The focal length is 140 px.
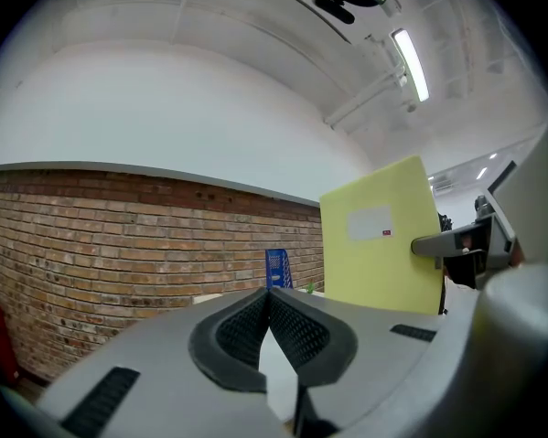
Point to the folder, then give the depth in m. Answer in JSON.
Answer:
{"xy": [382, 238], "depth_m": 0.197}

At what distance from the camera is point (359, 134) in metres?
2.333

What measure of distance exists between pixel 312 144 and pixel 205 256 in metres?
1.415

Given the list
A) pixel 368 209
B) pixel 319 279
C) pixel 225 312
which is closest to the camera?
pixel 225 312

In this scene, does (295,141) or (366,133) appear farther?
(366,133)

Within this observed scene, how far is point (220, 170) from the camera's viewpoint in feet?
2.276

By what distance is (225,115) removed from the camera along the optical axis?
2.573 feet

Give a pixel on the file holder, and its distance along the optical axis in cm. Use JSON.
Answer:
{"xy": [276, 270], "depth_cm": 61.8}

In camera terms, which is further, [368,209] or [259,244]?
[259,244]

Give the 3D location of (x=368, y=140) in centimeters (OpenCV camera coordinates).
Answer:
(207.0, -172.4, 247.2)

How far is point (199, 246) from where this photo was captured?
67.2 centimetres

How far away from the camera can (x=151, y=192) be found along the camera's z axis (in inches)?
22.56

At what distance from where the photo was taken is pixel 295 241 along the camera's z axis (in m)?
1.074

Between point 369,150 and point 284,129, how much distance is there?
2.853 m

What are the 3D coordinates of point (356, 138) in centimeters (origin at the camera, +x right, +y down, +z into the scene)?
(173.0, -168.6, 242.9)

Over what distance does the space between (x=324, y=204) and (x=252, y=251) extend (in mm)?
644

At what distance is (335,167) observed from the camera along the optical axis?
1.510 m

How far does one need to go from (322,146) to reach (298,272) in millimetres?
1387

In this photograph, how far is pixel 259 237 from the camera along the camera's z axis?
894 millimetres
